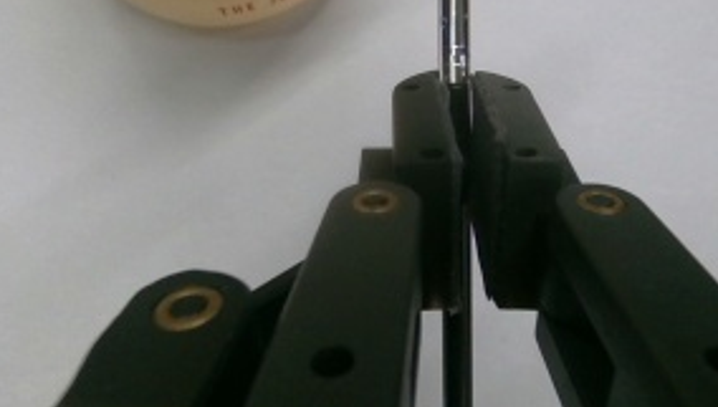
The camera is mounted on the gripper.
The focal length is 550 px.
Quick one: depth of the point at <522, 266> (centimetres)?
~9.0cm
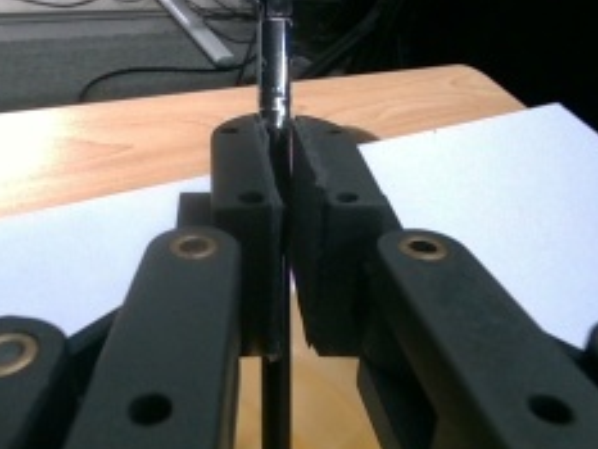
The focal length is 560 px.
Quick one: depth of the point at <160, 11> (centimetres)?
~179.0cm
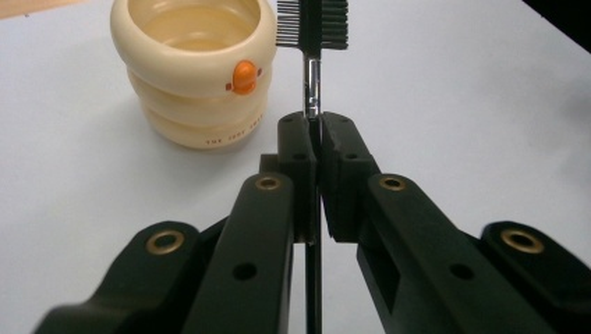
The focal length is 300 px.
Quick one: depth of the point at <534, 260> (centimetres)?
~5.8cm
